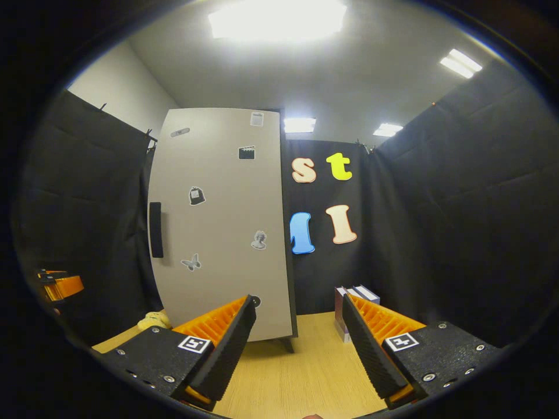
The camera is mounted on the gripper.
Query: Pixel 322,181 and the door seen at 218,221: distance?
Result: 38.3 inches
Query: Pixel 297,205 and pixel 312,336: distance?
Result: 36.0 inches
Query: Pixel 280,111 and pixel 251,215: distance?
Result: 18.8 inches
